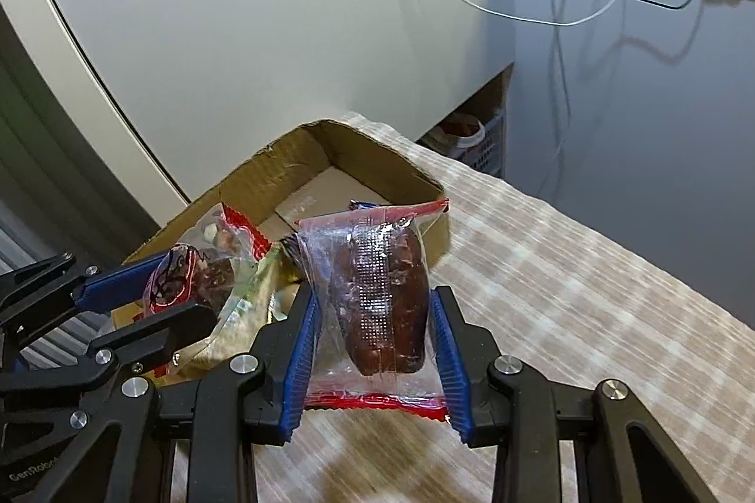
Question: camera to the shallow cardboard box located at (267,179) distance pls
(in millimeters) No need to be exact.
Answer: From the lens, the shallow cardboard box located at (267,179) is about 344 millimeters away.

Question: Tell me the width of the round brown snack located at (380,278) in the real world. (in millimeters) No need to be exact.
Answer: To fit around the round brown snack located at (380,278), the fingers should spread 29 millimeters.

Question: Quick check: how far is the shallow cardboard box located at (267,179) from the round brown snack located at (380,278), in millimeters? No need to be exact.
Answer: Straight-line distance, the shallow cardboard box located at (267,179) to the round brown snack located at (380,278): 261 millimeters.

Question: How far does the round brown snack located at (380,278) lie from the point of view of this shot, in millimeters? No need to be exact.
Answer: In camera coordinates, the round brown snack located at (380,278) has a depth of 108 millimeters.

